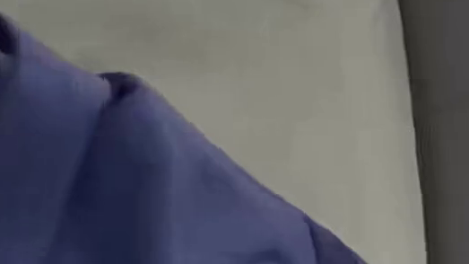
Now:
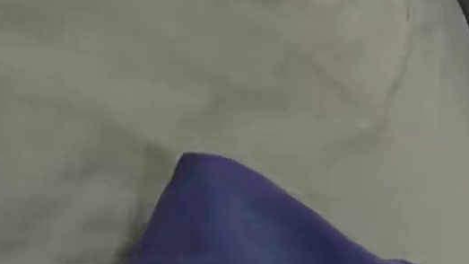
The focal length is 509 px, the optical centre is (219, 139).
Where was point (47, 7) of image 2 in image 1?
[209, 45]
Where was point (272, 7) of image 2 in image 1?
[308, 19]
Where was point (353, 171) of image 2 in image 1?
[338, 173]
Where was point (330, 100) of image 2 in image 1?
[331, 107]
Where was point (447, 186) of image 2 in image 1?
[376, 175]
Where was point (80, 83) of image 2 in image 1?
[227, 122]
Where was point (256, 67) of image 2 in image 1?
[301, 85]
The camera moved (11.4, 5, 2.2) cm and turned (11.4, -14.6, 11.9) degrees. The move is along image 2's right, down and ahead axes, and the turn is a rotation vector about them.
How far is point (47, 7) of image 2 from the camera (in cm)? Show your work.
Same point in image 1: (209, 45)
Lens distortion: too large to triangulate
Depth by eye ≈ 18.9 cm
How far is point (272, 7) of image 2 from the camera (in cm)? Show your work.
Same point in image 1: (308, 19)
Lens distortion: small
Without the rotation = (308, 19) rotated by (-11.4, 14.6, -11.9) degrees = (427, 87)
Disparity in x = 427 - 272 = 155 px
Pixels from centre = 427 - 219 = 208 px
Depth = (focal length · move right - pixels from centre · move ahead) / disparity = (509 · 11.4 - 208 · 2.2) / 155 = (5802.6 - 457.6) / 155 = 5345 / 155 = 34.5 cm
